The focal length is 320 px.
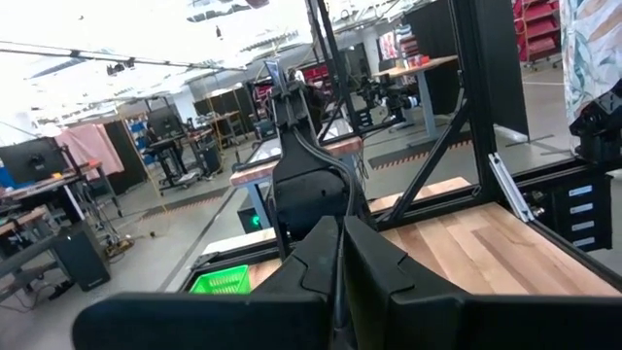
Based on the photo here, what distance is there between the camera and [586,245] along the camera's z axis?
0.706 meters

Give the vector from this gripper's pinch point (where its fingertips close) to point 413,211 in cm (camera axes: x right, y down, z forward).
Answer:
(22.7, 6.1, 63.2)

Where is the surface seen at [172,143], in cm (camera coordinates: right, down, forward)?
(-242.4, -59.1, 541.8)

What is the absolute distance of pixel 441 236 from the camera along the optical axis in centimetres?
63.7

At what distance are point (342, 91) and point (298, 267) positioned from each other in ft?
6.168

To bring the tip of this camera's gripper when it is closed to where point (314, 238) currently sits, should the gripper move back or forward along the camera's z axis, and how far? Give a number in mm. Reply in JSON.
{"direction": "back", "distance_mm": 25}

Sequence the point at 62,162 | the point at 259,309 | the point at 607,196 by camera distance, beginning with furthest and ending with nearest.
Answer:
the point at 62,162, the point at 607,196, the point at 259,309

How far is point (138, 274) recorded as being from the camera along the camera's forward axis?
3.034 metres

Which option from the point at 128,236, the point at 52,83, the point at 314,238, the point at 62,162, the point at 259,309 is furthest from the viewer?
the point at 52,83

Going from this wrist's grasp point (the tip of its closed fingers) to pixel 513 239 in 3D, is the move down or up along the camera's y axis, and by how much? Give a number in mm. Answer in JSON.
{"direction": "down", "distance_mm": 92}

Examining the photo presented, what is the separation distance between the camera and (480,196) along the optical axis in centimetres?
69.7

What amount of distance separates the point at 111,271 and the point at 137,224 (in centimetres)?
135.3

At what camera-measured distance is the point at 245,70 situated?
5.335 metres

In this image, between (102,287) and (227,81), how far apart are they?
3649 millimetres

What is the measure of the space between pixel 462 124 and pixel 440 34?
11.738 feet

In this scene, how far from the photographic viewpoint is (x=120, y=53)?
457.7 centimetres

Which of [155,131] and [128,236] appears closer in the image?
[128,236]

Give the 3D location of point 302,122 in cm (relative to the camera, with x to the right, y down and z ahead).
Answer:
(-1.1, -6.0, 34.1)

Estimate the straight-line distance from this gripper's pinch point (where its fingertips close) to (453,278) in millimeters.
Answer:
488

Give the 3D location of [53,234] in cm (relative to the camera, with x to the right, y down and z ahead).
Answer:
(-259.3, 57.2, 311.7)

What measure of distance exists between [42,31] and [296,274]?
202.67 inches

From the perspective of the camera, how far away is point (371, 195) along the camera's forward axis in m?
2.938

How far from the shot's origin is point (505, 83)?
3177 millimetres

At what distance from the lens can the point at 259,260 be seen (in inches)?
30.09

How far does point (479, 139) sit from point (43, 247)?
382.9cm

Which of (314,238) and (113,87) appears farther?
(113,87)

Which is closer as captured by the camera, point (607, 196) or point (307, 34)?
point (607, 196)
